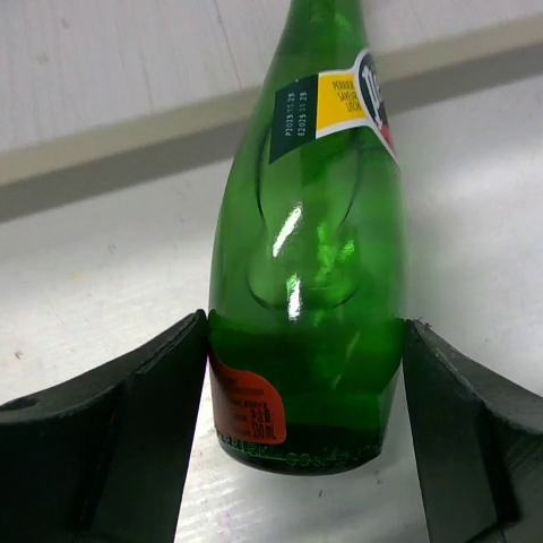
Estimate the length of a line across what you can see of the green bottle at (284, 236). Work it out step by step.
True size ≈ 5.8 cm
Endpoints: (216, 235), (403, 238)
Apparent size = √((403 − 216)² + (238 − 235)²) = 187 px
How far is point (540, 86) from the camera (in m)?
0.250
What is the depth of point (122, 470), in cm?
8.4
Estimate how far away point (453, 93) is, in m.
0.250
